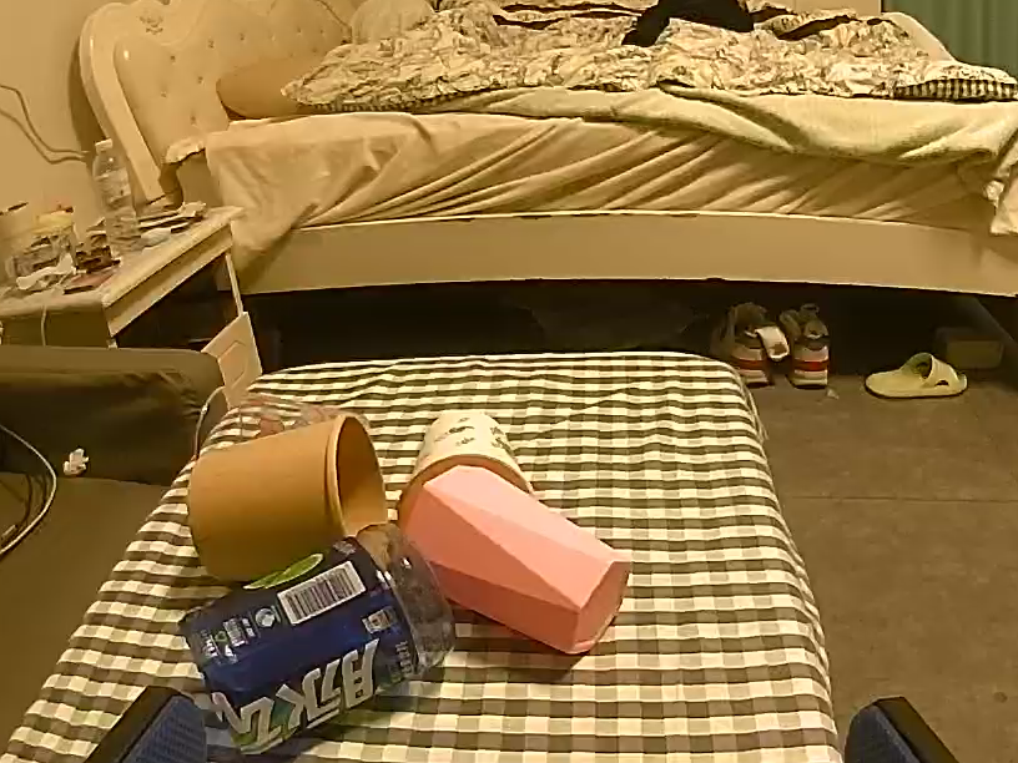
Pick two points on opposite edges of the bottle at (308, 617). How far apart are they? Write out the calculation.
Physical size: about 6.6 cm
Edge pixels: (285, 567), (351, 708)
Size in the image = sqrt((351 - 285)^2 + (708 - 567)^2) = 156 px
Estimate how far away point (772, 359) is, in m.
1.570
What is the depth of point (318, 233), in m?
1.484
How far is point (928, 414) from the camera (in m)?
1.459
